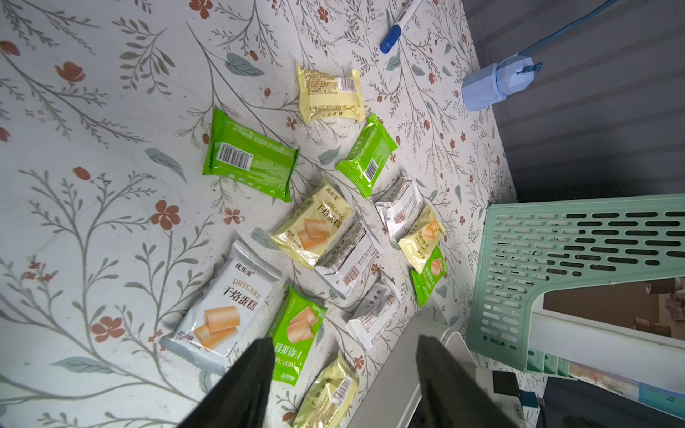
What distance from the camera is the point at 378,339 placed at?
30.7 centimetres

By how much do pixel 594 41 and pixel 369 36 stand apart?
400 mm

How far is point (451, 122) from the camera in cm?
42.1

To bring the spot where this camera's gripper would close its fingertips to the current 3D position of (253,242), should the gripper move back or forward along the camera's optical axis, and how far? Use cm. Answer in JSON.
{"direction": "forward", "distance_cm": 12.5}

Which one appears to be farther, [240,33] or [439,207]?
[439,207]

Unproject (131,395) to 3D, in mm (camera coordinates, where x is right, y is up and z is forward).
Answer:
(-148, -119, 168)

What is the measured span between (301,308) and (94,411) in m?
0.148

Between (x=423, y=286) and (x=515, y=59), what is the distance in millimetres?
369

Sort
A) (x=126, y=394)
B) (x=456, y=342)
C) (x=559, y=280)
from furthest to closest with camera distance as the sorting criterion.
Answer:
(x=559, y=280)
(x=456, y=342)
(x=126, y=394)

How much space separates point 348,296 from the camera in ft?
0.916

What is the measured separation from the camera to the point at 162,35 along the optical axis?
0.601ft

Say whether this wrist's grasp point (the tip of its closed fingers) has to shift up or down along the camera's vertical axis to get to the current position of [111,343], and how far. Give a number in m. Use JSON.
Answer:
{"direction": "down", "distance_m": 0.032}

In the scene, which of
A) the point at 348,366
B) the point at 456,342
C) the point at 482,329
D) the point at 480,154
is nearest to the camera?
the point at 348,366

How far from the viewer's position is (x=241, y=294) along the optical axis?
19.9 centimetres

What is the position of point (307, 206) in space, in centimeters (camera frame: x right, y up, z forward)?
(-3.3, 0.6, 23.7)

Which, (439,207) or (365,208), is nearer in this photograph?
(365,208)

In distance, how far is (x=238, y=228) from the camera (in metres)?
0.213

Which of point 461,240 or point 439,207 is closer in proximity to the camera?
point 439,207

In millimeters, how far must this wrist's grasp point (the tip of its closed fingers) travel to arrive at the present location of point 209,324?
141

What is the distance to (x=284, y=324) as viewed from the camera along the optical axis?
21.9 cm

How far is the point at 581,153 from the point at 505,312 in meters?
0.356

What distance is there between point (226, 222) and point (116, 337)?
0.101 metres

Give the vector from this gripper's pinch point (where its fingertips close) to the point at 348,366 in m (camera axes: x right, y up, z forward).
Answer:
(0.007, -0.106, 0.168)

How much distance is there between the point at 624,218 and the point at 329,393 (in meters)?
0.446

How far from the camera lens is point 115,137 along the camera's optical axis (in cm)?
16.6

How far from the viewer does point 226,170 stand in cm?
19.6

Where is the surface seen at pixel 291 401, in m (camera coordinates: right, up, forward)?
(-0.050, -0.173, 0.236)
